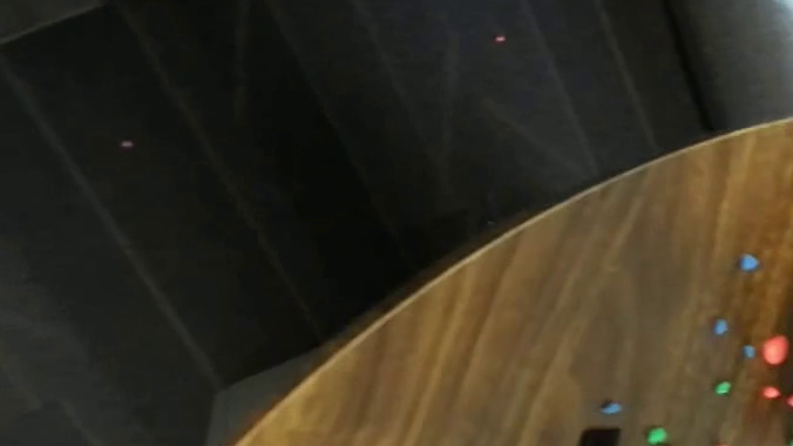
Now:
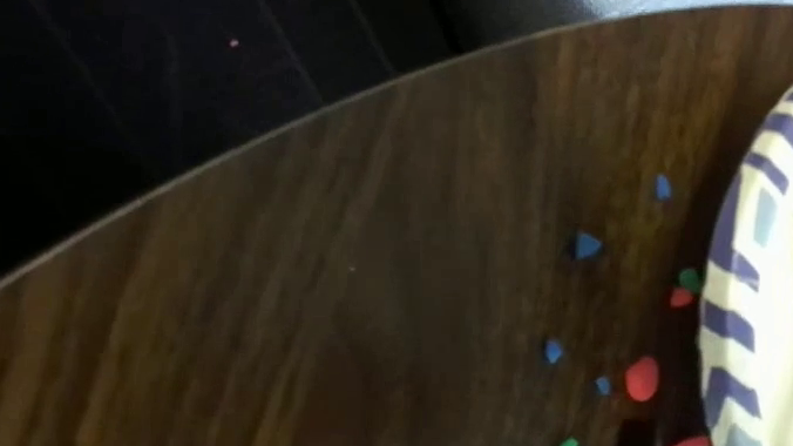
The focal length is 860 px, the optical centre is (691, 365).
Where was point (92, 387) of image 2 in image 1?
[483, 322]
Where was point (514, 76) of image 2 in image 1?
[715, 158]
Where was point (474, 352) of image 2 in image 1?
[674, 323]
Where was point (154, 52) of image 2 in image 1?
[437, 41]
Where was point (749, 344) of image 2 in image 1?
out of view
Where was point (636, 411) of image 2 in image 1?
[769, 370]
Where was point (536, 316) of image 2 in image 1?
[713, 304]
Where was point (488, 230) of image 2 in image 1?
[690, 250]
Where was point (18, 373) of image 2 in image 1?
[453, 312]
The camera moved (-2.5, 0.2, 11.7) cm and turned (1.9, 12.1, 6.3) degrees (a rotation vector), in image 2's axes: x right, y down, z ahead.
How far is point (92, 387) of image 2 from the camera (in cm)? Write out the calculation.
Match in image 1: (483, 322)
Lens distortion: small
With the camera's turn undone = (483, 322) rotated by (-1.9, -12.1, -6.3) degrees = (276, 384)
Parallax in x = 276 - 92 = 184 px
Pixels from centre = 276 - 691 = -415 px
Depth = (focal length × move right - pixels from centre × move ahead) / parallax = (860 × (-2.5) - (-415) × 11.7) / 184 = (-2150 - (-4855.5)) / 184 = 2705.5 / 184 = 14.7 cm
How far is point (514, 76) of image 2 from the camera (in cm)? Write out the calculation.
Match in image 1: (715, 158)
Lens distortion: small
With the camera's turn undone = (715, 158) rotated by (-1.9, -12.1, -6.3) degrees = (511, 193)
Parallax in y = 193 - 76 = 117 px
Pixels from centre = 193 - 365 = -172 px
Depth = (focal length × move down - pixels from centre × move ahead) / parallax = (860 × 0.2 - (-172) × 11.7) / 117 = (172 - (-2012.4)) / 117 = 2184.4 / 117 = 18.7 cm
